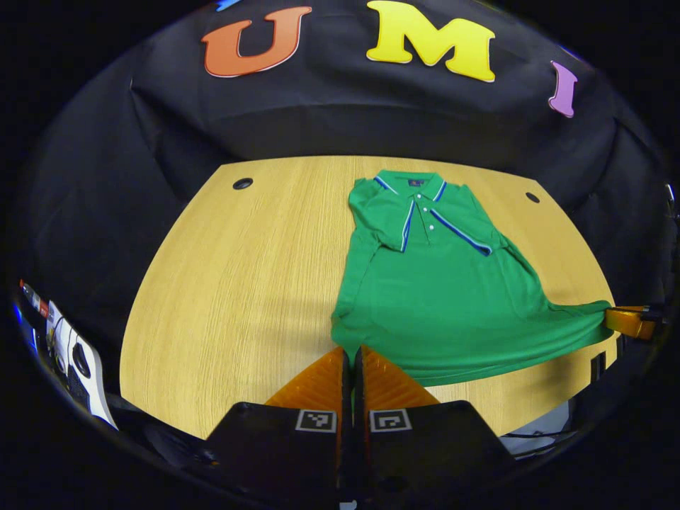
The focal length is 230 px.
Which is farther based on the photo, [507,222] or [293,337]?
[507,222]

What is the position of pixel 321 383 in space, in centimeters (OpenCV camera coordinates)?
(-1.1, 7.5, 9.9)

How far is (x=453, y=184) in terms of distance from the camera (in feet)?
1.607

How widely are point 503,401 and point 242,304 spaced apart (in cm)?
39.0

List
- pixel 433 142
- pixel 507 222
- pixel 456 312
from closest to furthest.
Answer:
1. pixel 456 312
2. pixel 507 222
3. pixel 433 142

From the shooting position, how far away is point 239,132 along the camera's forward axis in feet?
1.670

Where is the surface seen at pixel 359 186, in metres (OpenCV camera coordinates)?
(0.039, -0.160, 0.446)

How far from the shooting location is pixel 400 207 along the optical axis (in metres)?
0.418

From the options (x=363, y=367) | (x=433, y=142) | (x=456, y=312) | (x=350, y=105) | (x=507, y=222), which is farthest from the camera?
(x=433, y=142)

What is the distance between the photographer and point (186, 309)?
28.0 centimetres

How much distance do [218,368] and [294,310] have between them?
14.2 cm

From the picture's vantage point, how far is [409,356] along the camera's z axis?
0.757 feet

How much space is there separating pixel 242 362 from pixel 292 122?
2.008ft

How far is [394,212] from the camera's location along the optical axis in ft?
1.327

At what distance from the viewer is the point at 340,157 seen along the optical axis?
590 mm

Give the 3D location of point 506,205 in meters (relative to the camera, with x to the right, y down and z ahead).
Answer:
(0.403, -0.141, 0.435)

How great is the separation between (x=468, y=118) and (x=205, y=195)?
0.731m

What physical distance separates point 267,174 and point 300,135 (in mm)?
154

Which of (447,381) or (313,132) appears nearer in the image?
(447,381)

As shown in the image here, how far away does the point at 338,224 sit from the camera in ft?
1.306

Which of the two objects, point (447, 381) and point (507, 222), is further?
point (507, 222)

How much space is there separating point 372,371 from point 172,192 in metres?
0.838

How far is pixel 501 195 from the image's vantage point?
467mm
